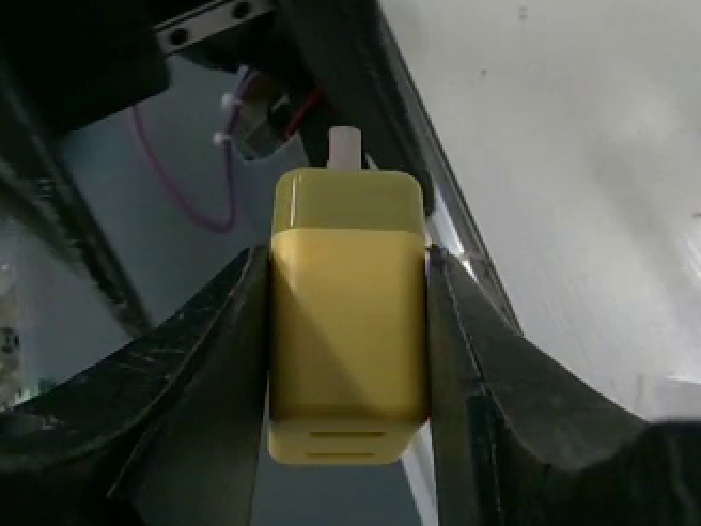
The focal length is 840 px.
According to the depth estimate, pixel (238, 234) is 63.6 centimetres from the camera.
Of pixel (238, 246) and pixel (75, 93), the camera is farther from pixel (238, 246).
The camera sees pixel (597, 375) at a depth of 40.7 centimetres.
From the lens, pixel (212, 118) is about 69.1 centimetres away.
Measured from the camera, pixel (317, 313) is 11.1 centimetres away.
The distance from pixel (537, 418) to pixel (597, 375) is 34.4 centimetres.
